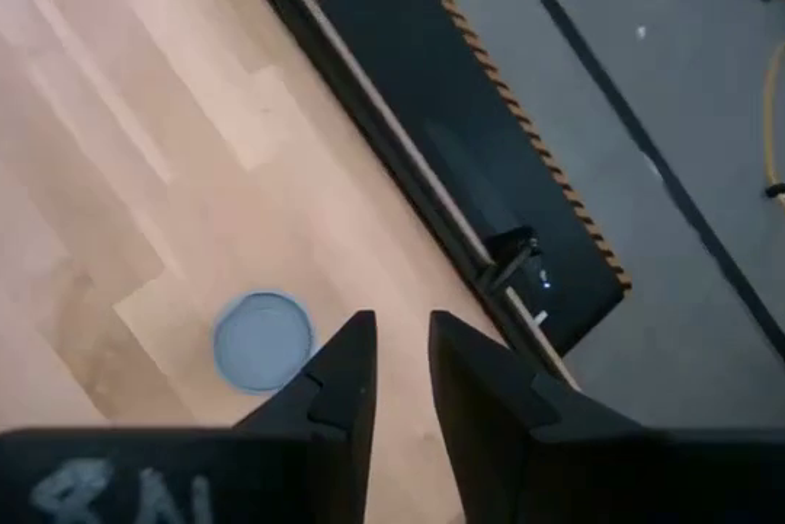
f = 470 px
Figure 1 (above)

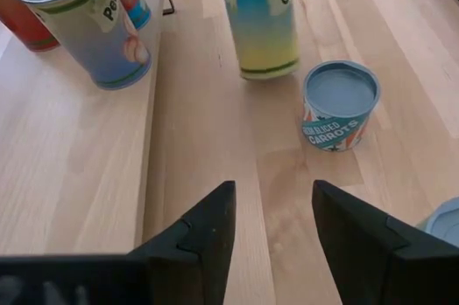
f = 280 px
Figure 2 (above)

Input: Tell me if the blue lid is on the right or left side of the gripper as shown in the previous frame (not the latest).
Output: left
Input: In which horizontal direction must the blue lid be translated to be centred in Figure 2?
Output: left
